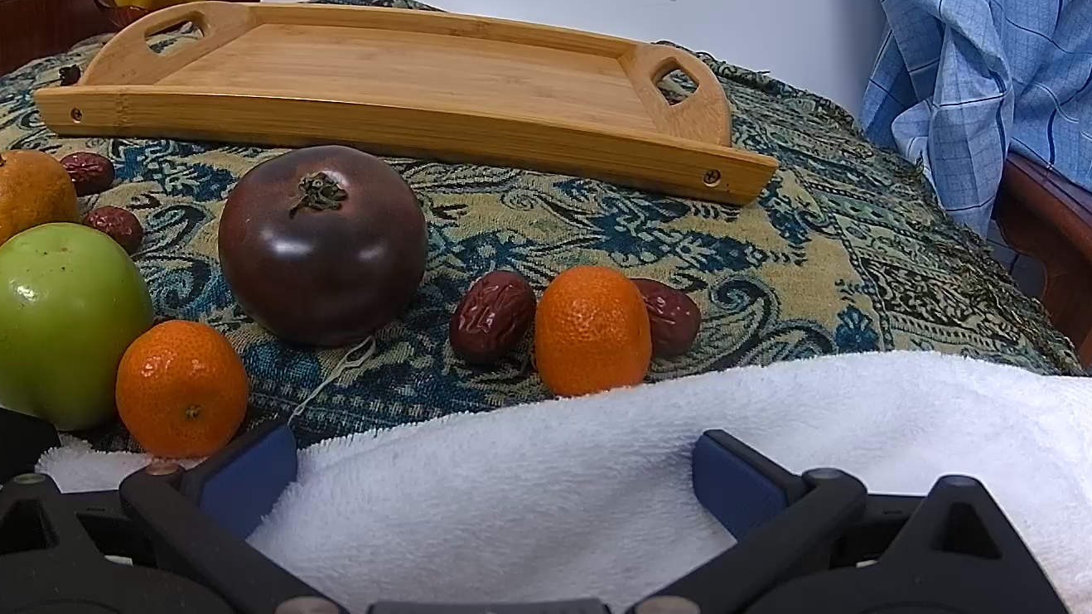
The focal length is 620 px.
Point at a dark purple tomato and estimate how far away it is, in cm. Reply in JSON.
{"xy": [324, 235], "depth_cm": 16.9}
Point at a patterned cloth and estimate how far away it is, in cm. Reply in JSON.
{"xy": [849, 254], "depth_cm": 26.7}
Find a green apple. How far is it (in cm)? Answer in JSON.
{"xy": [62, 302], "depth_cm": 13.3}
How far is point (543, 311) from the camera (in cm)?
17.5
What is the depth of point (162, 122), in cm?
27.0
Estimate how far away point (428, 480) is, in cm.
13.1
